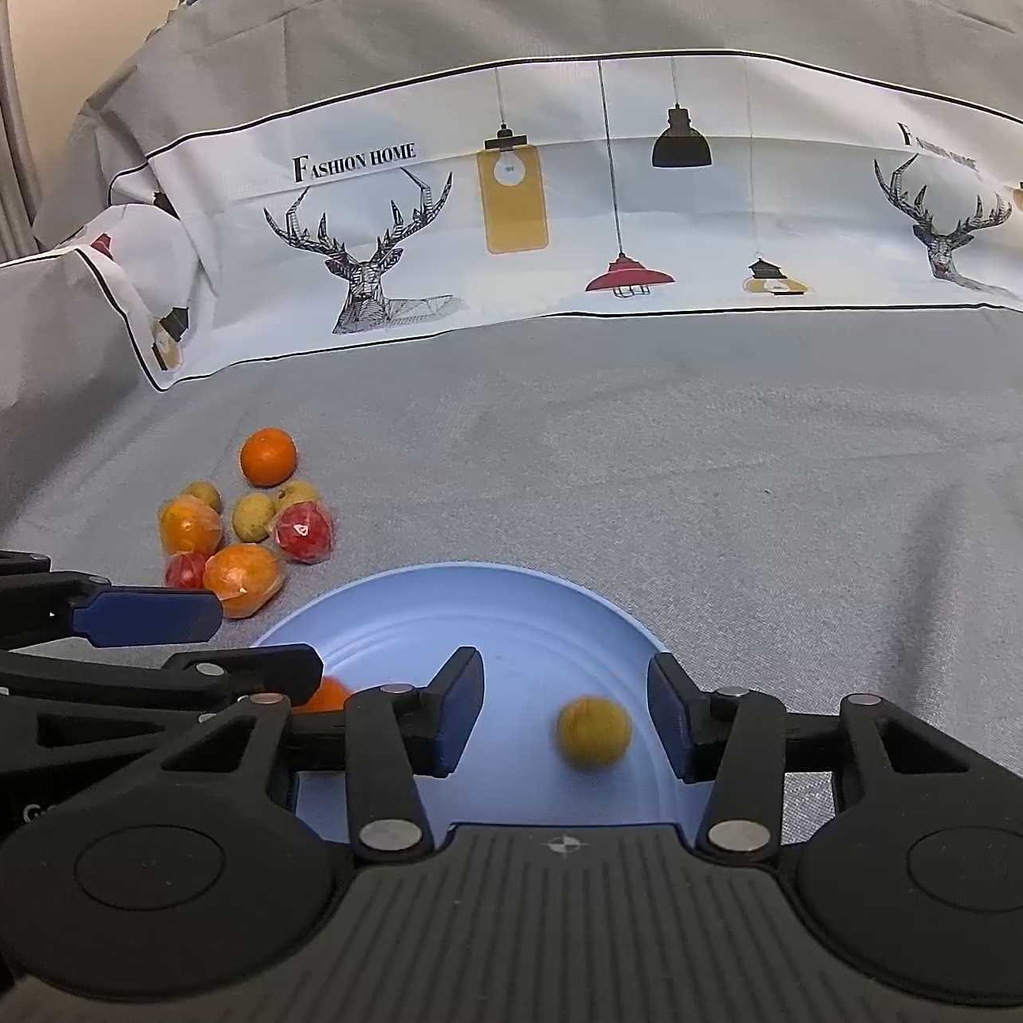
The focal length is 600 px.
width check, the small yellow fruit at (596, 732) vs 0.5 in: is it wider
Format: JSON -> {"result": true}
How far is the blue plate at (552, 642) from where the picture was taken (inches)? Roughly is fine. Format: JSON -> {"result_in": 9}
